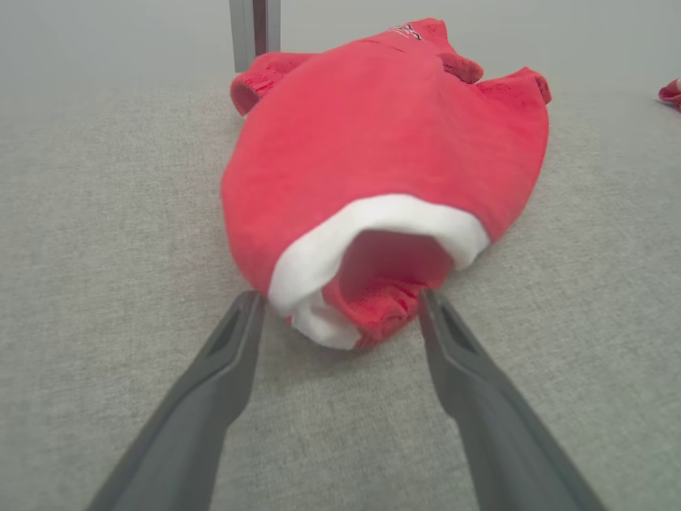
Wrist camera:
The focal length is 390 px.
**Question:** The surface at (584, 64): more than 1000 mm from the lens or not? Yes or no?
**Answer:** No.

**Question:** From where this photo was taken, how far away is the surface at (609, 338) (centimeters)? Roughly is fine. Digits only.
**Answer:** 15

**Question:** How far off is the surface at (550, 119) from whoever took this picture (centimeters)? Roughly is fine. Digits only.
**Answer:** 30

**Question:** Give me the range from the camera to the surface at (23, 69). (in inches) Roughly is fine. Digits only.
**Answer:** 20

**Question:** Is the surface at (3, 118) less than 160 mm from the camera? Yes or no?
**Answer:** No.

